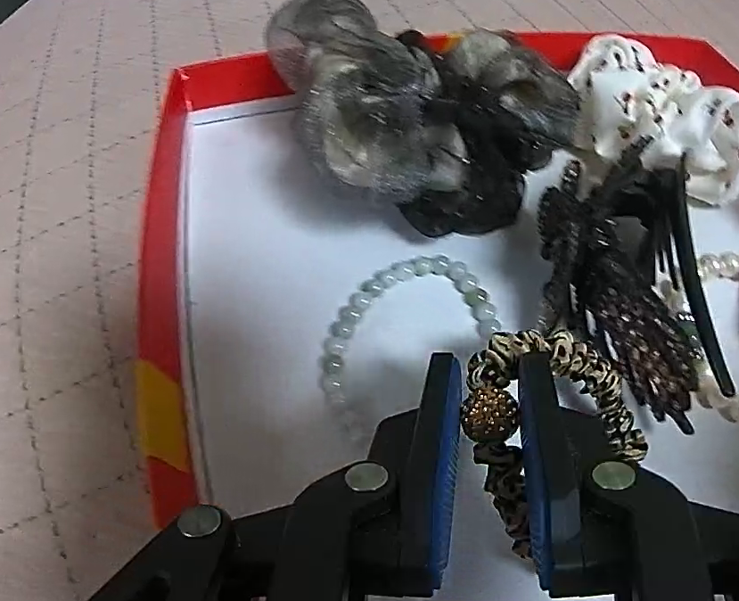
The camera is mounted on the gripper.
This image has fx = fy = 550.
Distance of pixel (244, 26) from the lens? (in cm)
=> 27.2 cm
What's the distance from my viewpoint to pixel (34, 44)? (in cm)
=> 27.8 cm
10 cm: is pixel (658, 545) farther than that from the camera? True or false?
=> false
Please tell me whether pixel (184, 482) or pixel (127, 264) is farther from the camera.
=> pixel (127, 264)
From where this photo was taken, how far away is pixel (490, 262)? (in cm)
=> 17.4 cm
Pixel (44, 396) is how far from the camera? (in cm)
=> 15.5 cm
